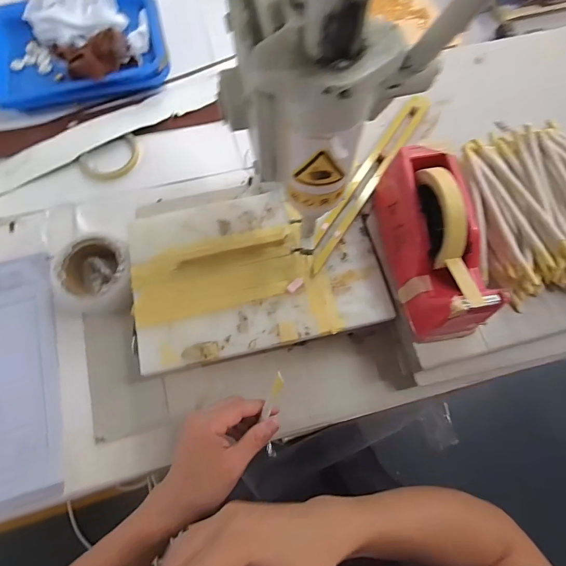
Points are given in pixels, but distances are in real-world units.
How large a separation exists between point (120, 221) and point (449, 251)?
443 millimetres

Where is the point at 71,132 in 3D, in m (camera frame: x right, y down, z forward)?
(-0.326, -0.233, 0.565)

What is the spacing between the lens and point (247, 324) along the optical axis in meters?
0.43

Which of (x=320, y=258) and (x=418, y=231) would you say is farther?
(x=320, y=258)

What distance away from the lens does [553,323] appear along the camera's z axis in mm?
421

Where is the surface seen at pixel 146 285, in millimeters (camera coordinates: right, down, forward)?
(-163, 3, 438)

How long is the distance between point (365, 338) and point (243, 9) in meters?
0.37

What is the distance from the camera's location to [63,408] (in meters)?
0.45

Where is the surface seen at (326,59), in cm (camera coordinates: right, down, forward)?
(2.3, -12.0, 19.6)

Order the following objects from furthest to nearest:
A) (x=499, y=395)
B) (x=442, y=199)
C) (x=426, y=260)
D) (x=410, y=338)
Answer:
(x=499, y=395)
(x=410, y=338)
(x=426, y=260)
(x=442, y=199)

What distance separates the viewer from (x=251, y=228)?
0.47 meters

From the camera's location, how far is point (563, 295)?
1.413 feet

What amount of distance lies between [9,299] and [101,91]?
1.160 feet

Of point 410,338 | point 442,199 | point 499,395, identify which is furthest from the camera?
point 499,395

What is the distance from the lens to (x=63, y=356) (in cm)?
47.3

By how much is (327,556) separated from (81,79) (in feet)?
2.26

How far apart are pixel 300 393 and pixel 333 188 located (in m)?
0.28

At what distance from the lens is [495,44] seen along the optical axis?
1.806ft

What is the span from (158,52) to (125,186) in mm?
236

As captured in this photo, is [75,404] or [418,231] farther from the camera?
[75,404]

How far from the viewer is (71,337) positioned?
48.0cm

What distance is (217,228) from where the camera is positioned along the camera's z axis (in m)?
0.47

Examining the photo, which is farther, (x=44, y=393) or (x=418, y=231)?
(x=44, y=393)
